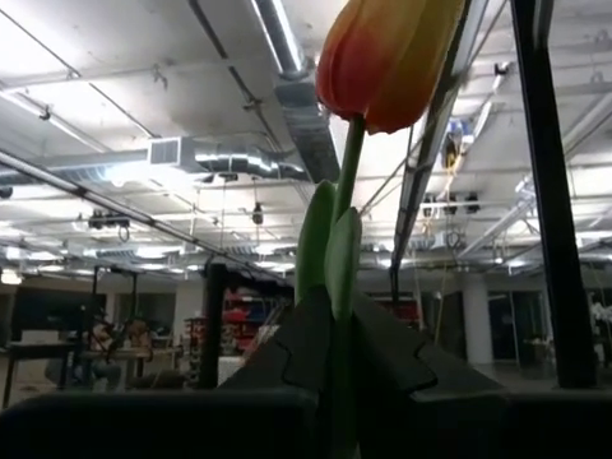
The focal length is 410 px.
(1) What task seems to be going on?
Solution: Gripping a tulip by its stem
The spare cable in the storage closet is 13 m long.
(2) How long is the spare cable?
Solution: The spare cable is 13 m long.
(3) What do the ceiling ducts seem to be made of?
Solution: Shiny metal
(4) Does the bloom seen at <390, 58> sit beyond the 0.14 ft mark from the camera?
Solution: Yes
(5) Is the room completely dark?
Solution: No, the lights are on
